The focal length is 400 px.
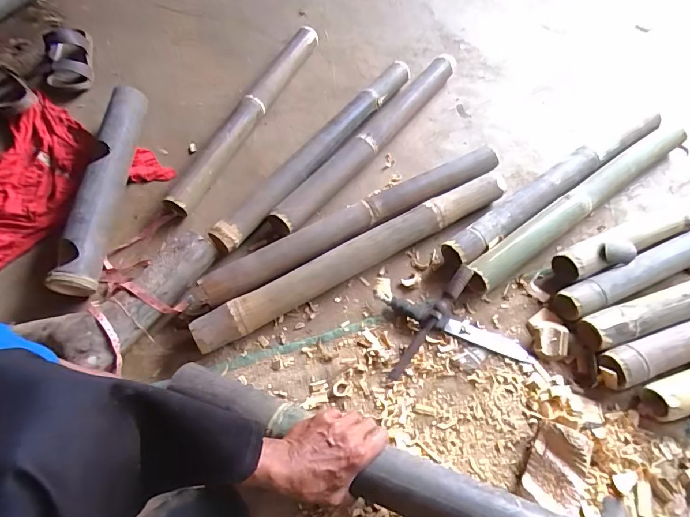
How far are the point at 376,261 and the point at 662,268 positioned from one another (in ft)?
1.640

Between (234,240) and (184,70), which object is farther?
(184,70)

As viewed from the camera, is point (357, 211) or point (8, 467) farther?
point (357, 211)

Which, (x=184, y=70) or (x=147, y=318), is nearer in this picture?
(x=147, y=318)

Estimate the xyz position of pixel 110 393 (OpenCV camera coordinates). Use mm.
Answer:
(-136, 79, 233)

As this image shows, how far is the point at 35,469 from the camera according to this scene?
18.6 cm

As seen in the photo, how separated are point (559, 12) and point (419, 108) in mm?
536

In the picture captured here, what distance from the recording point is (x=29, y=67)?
107.8 cm

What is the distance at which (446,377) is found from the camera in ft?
2.162

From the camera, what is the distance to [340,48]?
3.538 feet

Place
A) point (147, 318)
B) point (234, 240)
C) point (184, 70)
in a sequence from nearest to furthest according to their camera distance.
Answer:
point (147, 318) → point (234, 240) → point (184, 70)

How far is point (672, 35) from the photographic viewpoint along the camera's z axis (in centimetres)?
108.9

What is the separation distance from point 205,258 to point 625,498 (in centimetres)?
74.9

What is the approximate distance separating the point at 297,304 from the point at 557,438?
1.472 feet

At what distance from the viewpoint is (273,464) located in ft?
1.494

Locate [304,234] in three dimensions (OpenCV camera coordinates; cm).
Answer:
(-7.7, -4.5, 75.5)

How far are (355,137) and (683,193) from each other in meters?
0.698

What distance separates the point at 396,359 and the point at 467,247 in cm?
24.3

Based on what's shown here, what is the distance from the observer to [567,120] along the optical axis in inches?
36.24

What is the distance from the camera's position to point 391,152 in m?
0.908

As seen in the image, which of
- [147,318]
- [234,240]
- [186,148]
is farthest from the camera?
[186,148]

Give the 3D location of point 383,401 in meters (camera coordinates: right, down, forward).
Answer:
(0.062, 0.228, 0.640)

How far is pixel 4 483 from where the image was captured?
0.179 meters
